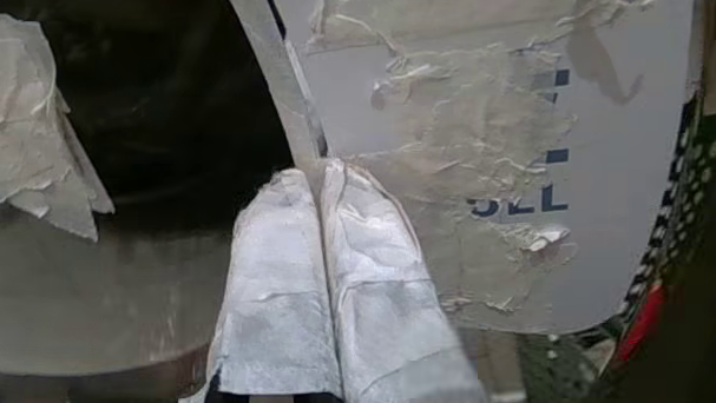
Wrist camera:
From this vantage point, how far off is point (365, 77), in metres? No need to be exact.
0.18 metres.
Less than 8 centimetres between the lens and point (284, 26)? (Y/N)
N
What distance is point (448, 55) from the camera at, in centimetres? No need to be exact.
I'd say 17 centimetres.
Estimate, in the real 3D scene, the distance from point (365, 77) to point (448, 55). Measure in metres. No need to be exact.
Around 0.02 metres.
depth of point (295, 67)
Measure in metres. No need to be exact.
About 0.18 metres from the camera.
